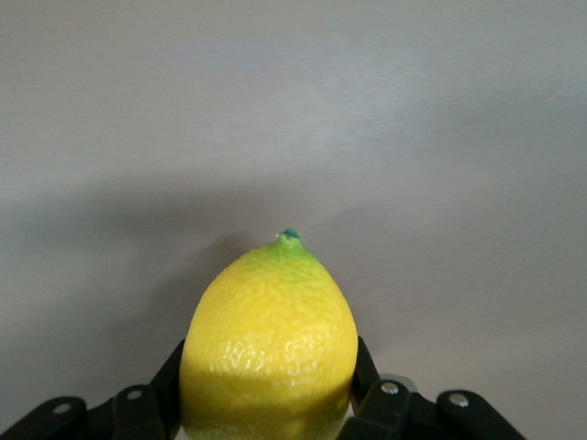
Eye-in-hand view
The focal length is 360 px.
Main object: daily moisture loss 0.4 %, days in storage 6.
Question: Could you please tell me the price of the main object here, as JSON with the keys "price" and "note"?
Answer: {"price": null, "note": "The price can't be told from the photo."}

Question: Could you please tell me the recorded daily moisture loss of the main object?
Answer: Its recorded daily moisture loss is 0.4 %.

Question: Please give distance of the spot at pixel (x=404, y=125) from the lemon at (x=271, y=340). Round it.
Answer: around 14 cm

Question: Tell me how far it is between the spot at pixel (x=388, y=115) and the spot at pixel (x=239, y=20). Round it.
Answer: around 9 cm

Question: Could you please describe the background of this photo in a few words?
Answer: A plain grey surface with soft shadows

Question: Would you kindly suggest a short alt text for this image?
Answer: Yellow lemon between black gripper fingers

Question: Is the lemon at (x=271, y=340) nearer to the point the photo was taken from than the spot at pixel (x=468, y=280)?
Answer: yes

